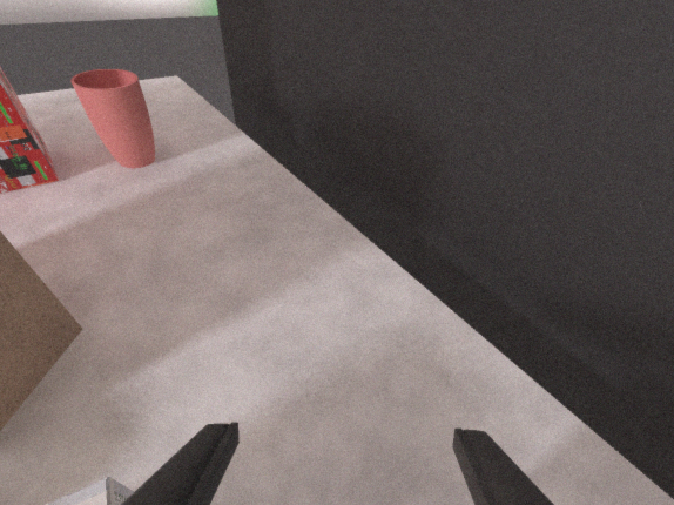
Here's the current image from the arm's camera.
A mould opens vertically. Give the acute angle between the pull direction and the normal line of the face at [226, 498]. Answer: 0 degrees
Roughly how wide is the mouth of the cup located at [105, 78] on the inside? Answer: 5.2 centimeters
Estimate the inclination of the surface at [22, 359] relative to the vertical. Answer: 0 degrees
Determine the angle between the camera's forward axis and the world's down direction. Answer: 47 degrees
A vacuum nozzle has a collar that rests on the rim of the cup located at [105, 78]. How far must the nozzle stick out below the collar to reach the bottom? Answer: 8.4 centimeters
